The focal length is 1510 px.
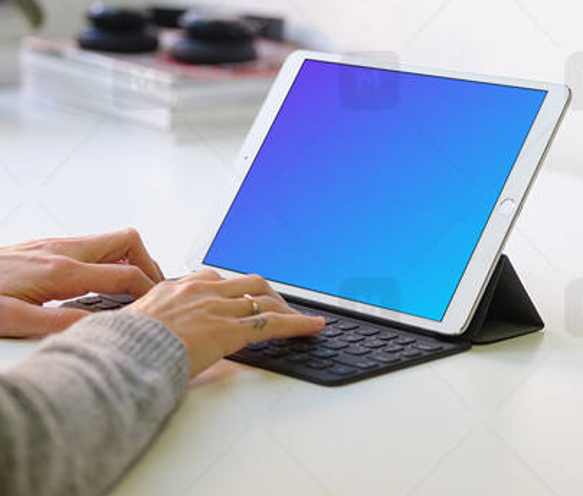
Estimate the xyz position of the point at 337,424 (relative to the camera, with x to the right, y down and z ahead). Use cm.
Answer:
(2, 9, 83)

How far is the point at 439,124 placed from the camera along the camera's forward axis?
3.36ft

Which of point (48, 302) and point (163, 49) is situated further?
point (163, 49)

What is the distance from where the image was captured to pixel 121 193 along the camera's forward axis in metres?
1.35

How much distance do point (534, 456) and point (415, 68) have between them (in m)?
0.35

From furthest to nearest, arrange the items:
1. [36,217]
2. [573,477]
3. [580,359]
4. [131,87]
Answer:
[131,87] > [36,217] > [580,359] > [573,477]

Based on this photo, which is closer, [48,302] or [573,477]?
[573,477]

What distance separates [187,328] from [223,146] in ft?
2.30

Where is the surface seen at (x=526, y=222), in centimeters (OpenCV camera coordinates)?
(20, -2, 127)

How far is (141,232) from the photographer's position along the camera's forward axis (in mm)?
1216

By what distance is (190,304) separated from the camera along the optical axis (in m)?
0.89

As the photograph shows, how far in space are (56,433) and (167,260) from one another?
0.44 m

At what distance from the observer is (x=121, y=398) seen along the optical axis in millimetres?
763

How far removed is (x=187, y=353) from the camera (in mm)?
849

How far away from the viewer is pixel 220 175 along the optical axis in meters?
1.43

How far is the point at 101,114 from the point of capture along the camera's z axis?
1.70 m

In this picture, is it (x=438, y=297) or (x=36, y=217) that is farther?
(x=36, y=217)

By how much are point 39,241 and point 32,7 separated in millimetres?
794

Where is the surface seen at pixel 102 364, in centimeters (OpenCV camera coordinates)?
(-10, 6, 78)

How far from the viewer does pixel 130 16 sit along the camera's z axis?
174cm

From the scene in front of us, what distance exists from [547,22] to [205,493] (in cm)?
85

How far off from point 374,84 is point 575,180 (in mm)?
429

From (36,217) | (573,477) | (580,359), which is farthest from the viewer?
(36,217)
